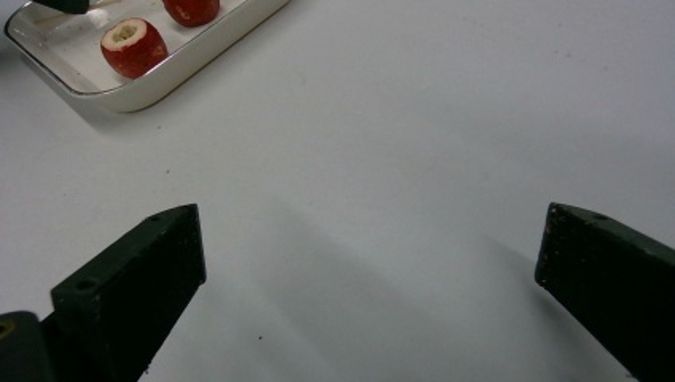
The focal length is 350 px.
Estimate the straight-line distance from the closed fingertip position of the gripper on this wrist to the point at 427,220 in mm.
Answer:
23

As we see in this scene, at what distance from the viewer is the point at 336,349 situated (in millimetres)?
100

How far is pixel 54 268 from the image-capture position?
132mm

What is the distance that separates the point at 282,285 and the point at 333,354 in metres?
0.03

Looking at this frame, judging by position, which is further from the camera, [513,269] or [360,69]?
[360,69]

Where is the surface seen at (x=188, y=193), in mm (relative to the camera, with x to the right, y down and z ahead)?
(-61, 1, 141)

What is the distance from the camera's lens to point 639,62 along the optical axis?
140 millimetres

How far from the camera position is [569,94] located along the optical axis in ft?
0.45

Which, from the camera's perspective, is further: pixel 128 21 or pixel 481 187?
pixel 128 21

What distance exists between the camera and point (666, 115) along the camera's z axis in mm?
124

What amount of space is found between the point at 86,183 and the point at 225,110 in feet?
0.23

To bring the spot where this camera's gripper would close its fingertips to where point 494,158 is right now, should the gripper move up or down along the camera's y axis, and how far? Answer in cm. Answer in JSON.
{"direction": "up", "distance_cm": 1.8}

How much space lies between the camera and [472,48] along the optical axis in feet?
0.53

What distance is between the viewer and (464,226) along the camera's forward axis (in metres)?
0.11

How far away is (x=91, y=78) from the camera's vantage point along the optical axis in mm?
195

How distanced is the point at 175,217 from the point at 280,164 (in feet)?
0.22

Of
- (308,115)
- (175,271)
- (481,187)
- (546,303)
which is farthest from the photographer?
(308,115)

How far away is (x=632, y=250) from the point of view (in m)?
0.06

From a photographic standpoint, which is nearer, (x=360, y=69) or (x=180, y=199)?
(x=180, y=199)

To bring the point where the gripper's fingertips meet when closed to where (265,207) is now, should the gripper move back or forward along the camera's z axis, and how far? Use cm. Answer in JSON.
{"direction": "forward", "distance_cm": 1.9}

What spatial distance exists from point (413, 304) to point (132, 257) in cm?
7.6

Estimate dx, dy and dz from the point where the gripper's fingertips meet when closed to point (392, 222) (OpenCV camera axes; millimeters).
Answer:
(10, 4, 7)

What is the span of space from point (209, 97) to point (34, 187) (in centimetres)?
8.9

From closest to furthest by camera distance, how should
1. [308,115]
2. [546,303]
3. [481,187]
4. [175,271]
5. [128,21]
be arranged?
[175,271] < [546,303] < [481,187] < [308,115] < [128,21]

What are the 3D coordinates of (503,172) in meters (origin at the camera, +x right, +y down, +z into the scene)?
(0.059, -0.006, 0.123)

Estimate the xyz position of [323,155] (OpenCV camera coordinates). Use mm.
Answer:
(-5, -14, 141)

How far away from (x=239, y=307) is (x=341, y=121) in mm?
84
